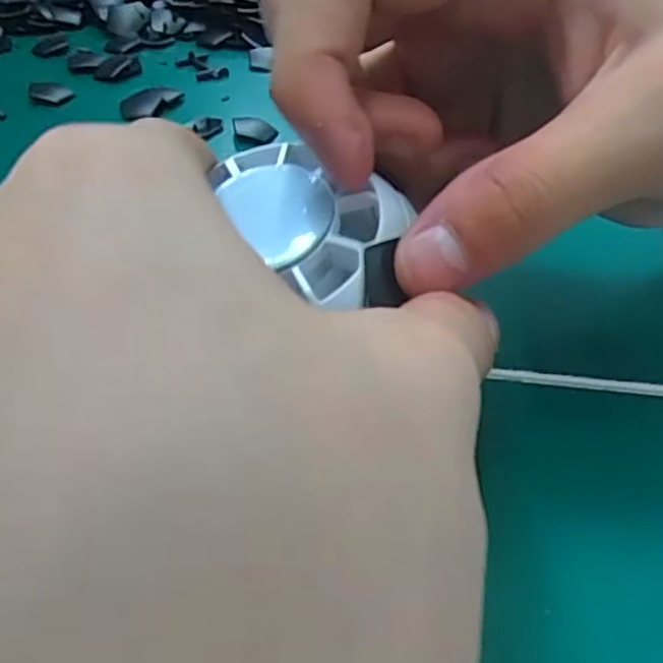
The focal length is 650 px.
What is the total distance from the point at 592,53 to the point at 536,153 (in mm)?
23

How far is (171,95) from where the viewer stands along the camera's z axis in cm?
29.0

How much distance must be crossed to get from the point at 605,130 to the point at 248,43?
26.7 centimetres

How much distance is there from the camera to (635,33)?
4.62 inches

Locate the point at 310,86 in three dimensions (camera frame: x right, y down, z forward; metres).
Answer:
(-0.004, -0.042, 0.110)

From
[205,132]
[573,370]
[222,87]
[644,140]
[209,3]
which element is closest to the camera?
[644,140]

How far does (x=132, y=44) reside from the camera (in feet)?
1.08

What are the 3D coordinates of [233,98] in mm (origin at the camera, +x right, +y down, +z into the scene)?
(-45, -108, 299)

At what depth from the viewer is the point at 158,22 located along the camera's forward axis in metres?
0.34

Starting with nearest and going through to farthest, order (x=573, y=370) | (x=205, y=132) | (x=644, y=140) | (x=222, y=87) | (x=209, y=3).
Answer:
(x=644, y=140), (x=573, y=370), (x=205, y=132), (x=222, y=87), (x=209, y=3)

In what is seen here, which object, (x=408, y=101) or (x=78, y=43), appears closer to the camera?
(x=408, y=101)

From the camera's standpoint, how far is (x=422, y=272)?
0.12 m

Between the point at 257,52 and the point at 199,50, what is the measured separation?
0.03 m

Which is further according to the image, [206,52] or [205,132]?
[206,52]

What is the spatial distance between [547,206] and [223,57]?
0.849ft

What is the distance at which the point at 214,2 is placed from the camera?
1.117 feet

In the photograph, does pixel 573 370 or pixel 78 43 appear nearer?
pixel 573 370

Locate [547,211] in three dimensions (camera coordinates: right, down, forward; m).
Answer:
(0.038, -0.021, 0.115)

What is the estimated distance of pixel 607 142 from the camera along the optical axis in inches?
4.37

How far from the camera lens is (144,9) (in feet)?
1.12

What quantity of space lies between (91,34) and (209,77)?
0.08 metres

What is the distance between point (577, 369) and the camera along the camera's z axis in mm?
180

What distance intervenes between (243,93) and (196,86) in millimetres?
23
